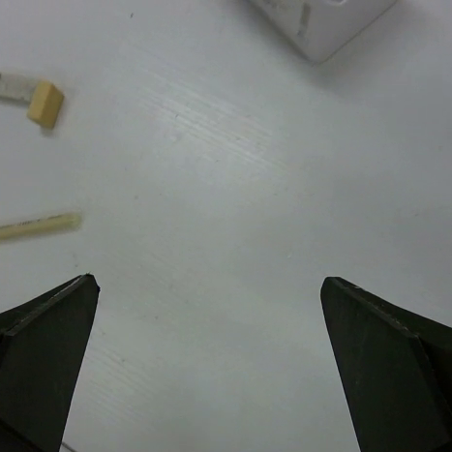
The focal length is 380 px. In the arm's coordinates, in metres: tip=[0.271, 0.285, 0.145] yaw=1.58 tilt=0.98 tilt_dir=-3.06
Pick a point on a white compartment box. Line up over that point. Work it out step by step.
White compartment box: at (318, 24)
Going straight down, the gripper lands at: (231, 279)
Gap right in the image ~ 0.066 m
Gap up in the image ~ 0.171 m
Image right, in the arm's axes = (cos(yaw), sin(yaw)) = (cos(1.58), sin(1.58)) = (-0.009, 1.000)
Image up, in the arm's axes = (-sin(yaw), cos(yaw)) = (-1.000, -0.009)
Move = gap right * image right + gap up * image up = 0.066 * (-0.009, 1.000) + 0.171 * (-1.000, -0.009) = (-0.172, 0.064) m
Target = tip + move = (0.271, 0.285) + (-0.172, 0.064) = (0.099, 0.349) m
Distance to move = sqrt((-0.172)**2 + 0.064**2) = 0.184 m
Lined up before moving (within 0.02 m)? 0.184 >= 0.02, so no
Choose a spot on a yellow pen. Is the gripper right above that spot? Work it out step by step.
Yellow pen: at (49, 225)
Going straight down, the gripper lands at: (231, 279)
Gap right in the image ~ -0.148 m
Gap up in the image ~ 0.045 m
Image right, in the arm's axes = (cos(yaw), sin(yaw)) = (cos(1.58), sin(1.58)) = (-0.009, 1.000)
Image up, in the arm's axes = (-sin(yaw), cos(yaw)) = (-1.000, -0.009)
Move = gap right * image right + gap up * image up = -0.148 * (-0.009, 1.000) + 0.045 * (-1.000, -0.009) = (-0.044, -0.148) m
Target = tip + move = (0.271, 0.285) + (-0.044, -0.148) = (0.227, 0.137) m
Distance to move = sqrt((-0.044)**2 + (-0.148)**2) = 0.154 m
Lined up (within 0.02 m)? 0.154 >= 0.02, so no
